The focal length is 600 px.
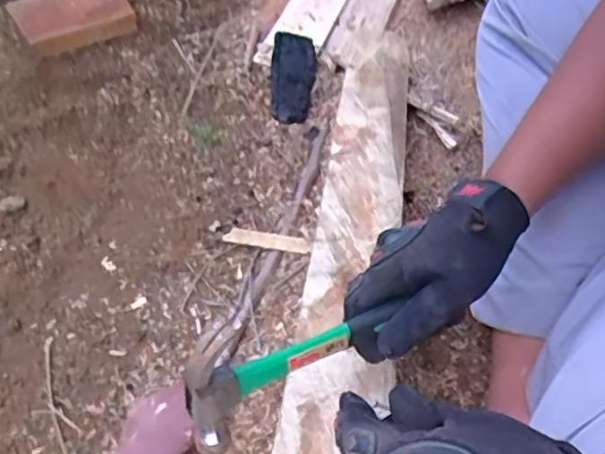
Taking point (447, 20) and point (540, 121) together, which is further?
point (447, 20)

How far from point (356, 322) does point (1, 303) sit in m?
0.471

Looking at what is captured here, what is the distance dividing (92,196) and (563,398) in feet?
2.040

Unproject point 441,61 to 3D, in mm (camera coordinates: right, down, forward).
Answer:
(208, -247, 897)

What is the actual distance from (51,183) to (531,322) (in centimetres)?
62.5

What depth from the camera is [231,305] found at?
2.342ft

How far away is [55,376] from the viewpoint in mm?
670

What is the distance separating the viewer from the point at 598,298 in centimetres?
47.9

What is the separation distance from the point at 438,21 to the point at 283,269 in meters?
0.518

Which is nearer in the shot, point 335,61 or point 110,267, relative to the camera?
point 110,267

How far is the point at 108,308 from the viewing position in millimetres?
723

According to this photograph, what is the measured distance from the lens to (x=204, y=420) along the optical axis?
400mm

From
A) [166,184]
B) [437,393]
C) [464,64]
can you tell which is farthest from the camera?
[464,64]

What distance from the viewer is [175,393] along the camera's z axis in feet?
2.126

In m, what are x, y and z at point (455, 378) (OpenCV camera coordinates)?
(0.161, 0.159, 0.621)

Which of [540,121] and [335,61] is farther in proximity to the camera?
[335,61]

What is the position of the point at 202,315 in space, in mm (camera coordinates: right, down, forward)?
(-116, 104, 708)

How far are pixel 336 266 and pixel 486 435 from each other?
0.329m

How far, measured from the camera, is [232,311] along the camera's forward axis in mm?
709

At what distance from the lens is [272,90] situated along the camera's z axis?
0.903 metres

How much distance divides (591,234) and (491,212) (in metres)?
0.149

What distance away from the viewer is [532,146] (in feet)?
1.534

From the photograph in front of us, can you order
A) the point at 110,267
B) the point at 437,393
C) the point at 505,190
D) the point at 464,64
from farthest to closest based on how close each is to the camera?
1. the point at 464,64
2. the point at 110,267
3. the point at 437,393
4. the point at 505,190
